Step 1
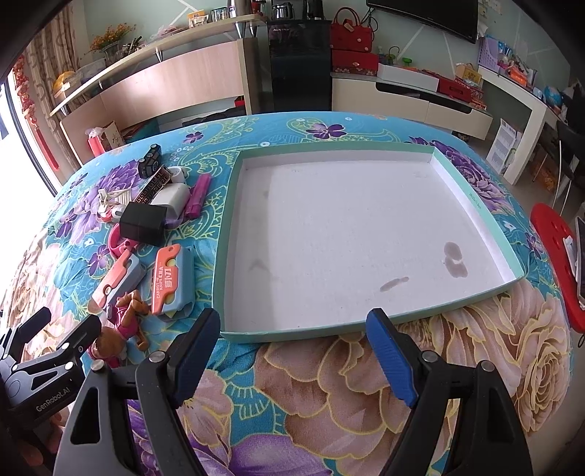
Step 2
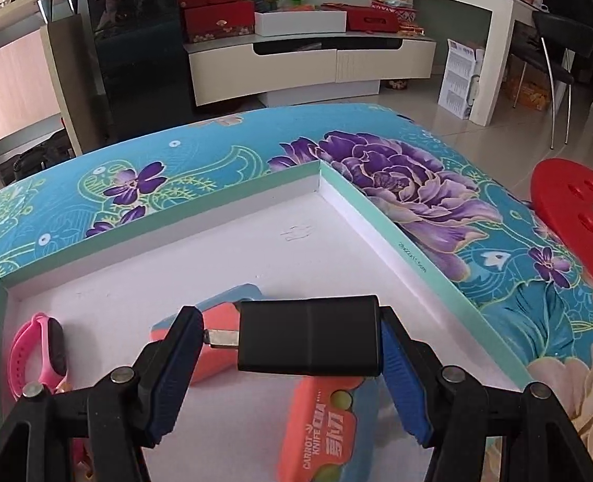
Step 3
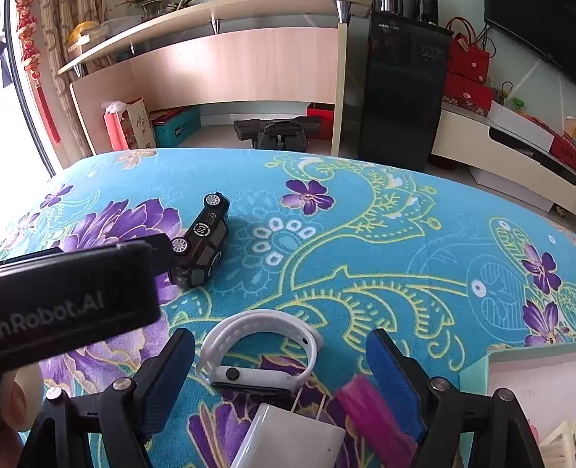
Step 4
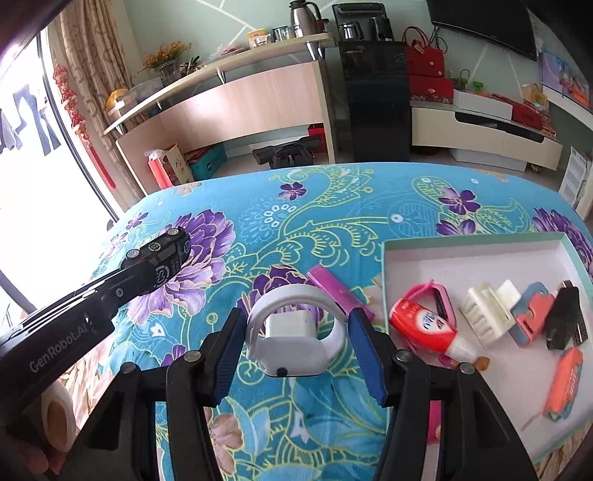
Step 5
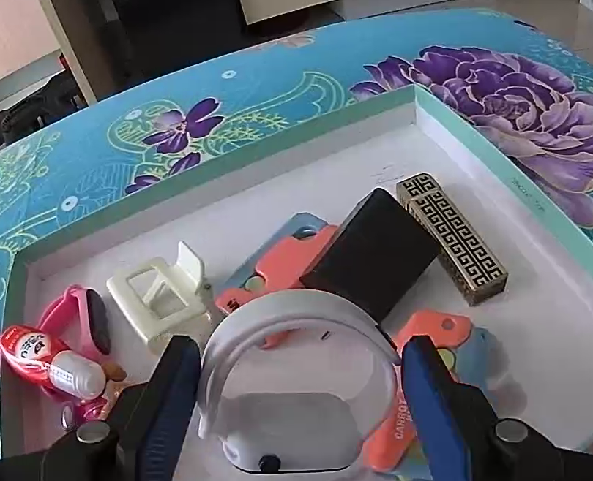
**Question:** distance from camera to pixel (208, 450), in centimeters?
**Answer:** About 18.3 cm

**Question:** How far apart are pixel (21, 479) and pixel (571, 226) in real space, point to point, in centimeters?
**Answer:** About 22.6 cm

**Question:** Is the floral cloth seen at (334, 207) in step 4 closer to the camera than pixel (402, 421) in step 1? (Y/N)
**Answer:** N

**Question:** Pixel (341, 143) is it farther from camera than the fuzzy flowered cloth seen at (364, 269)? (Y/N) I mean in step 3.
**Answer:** Y

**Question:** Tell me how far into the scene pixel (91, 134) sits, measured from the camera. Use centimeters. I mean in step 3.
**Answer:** About 98.5 cm

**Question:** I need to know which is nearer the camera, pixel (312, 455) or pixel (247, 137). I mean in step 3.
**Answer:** Pixel (312, 455)

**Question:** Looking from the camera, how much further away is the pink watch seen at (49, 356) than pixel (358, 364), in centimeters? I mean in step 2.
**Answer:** About 4.2 cm

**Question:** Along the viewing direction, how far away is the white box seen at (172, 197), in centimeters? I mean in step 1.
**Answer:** About 24.0 cm

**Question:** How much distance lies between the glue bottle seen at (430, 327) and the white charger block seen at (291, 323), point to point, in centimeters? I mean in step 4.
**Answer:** About 10.8 cm

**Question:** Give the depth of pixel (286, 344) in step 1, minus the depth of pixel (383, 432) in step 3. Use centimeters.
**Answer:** 6.8 cm

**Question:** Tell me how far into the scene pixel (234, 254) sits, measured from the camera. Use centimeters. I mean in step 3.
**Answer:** About 17.9 cm

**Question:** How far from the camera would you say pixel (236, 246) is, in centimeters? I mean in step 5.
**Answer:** About 25.9 cm

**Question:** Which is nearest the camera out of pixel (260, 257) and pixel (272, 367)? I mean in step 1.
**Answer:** Pixel (272, 367)

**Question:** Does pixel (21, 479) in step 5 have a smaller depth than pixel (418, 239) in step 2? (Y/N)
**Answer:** Y

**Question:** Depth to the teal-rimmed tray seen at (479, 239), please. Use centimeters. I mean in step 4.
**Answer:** About 18.2 cm

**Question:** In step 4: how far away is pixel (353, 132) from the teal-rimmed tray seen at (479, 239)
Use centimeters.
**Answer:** About 108.5 cm

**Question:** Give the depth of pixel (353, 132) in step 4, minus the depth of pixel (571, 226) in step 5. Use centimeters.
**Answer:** 86.9 cm

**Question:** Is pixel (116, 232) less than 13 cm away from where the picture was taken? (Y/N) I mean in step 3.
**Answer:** N

